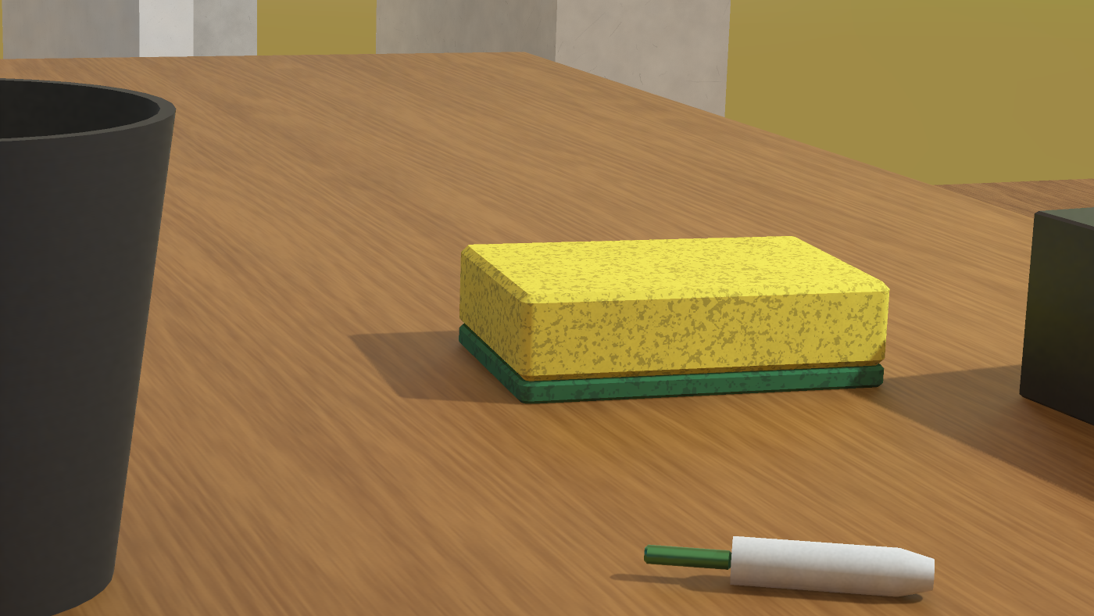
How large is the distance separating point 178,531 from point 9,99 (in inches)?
3.87

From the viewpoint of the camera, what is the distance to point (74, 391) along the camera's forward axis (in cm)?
41.4

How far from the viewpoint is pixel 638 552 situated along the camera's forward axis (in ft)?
1.56

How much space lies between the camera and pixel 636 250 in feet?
2.10

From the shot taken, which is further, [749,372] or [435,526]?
[749,372]

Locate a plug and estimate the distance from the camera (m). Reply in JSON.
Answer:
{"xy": [809, 565], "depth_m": 0.450}

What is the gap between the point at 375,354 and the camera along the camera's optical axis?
0.63 meters

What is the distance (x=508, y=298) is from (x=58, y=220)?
8.18 inches

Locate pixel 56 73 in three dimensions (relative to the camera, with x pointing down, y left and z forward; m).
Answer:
(-0.126, 0.264, 1.194)

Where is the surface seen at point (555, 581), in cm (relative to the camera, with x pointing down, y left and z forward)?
(5.6, -0.2, 45.5)

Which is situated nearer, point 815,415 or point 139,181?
point 139,181

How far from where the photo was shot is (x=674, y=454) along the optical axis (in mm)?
545

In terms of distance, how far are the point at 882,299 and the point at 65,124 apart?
0.24 meters

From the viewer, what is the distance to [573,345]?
58.4 cm

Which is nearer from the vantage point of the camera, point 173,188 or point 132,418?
point 132,418

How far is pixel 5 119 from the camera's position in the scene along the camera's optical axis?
0.47m

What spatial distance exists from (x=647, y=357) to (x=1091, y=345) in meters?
0.12

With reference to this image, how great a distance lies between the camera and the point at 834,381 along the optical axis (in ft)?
2.00
